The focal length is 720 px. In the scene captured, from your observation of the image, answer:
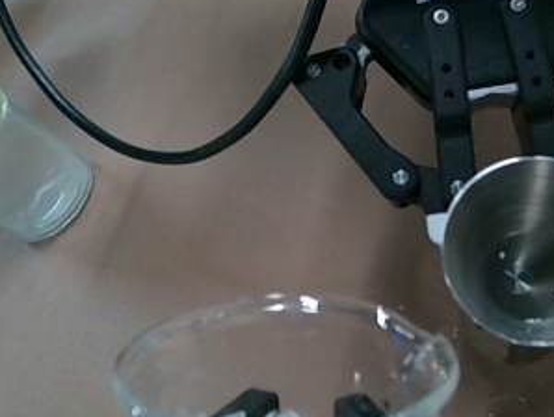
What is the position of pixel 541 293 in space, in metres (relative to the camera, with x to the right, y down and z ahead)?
(0.069, 0.022, 0.184)

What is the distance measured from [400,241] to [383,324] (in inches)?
5.50

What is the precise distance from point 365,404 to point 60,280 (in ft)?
1.260

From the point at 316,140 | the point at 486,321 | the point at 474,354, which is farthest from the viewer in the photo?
the point at 316,140

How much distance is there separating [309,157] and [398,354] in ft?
0.769

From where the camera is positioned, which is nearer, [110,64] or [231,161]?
[231,161]

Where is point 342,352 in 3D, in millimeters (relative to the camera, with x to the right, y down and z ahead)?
(19, 41, 208)

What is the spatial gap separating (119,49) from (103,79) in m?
0.032

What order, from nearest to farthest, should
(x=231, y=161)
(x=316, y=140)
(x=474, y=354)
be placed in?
(x=474, y=354) < (x=316, y=140) < (x=231, y=161)

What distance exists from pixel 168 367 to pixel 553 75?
143 millimetres

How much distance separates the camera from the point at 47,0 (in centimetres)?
74.5

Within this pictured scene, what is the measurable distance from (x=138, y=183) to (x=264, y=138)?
0.101 metres

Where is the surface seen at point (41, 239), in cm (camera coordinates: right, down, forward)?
(-16.1, 2.0, 52.1)

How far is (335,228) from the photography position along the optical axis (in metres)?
0.389

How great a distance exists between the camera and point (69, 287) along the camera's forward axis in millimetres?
482

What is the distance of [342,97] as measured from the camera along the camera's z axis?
0.241 meters

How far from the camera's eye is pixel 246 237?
422 mm

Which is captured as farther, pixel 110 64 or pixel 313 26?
pixel 110 64

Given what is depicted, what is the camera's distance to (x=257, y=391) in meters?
0.157

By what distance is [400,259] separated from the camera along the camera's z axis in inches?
14.03

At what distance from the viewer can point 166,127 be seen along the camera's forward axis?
0.521 metres

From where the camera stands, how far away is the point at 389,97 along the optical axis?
16.46 inches
